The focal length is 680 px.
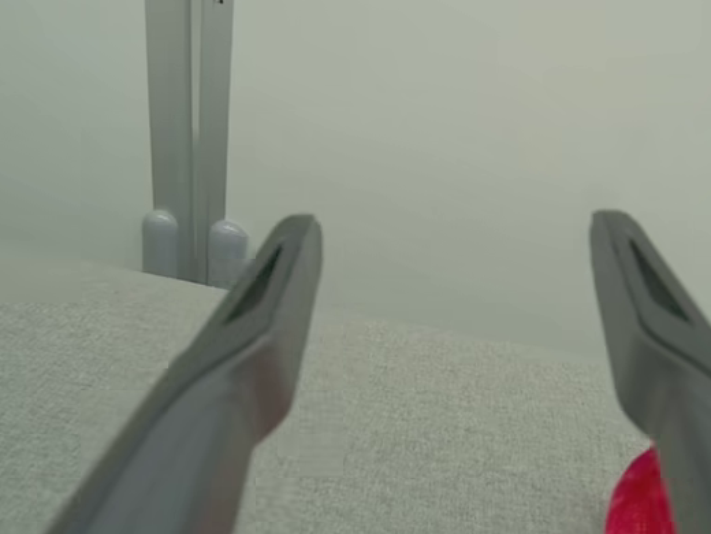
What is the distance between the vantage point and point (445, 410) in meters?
0.362

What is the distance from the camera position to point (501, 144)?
2.041 ft

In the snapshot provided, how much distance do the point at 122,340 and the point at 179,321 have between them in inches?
1.38

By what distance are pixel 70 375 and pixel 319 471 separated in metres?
0.130

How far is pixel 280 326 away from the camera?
9.0 centimetres

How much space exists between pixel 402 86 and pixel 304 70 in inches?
3.68

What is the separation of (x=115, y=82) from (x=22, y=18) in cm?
10.2

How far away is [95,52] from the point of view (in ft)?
2.147

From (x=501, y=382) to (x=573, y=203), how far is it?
31.1 centimetres

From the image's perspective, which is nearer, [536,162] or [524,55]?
[524,55]

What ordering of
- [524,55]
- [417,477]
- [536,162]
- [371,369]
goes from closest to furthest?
1. [417,477]
2. [371,369]
3. [524,55]
4. [536,162]

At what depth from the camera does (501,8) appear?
0.555 metres

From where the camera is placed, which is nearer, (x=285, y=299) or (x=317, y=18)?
(x=285, y=299)

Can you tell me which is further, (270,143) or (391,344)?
(270,143)

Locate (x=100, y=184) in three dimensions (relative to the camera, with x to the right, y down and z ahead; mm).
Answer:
(-265, -88, 734)

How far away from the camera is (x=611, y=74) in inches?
22.31

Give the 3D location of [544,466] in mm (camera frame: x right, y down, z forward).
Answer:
(92, 96, 335)

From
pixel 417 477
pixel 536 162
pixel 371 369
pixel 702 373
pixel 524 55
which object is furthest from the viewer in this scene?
pixel 536 162

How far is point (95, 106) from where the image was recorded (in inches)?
27.01

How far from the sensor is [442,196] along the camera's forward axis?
0.664 meters

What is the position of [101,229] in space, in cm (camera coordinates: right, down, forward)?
(-27.2, -4.3, 76.5)

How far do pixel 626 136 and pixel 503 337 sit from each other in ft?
0.849

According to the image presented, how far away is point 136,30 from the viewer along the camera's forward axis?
25.02 inches
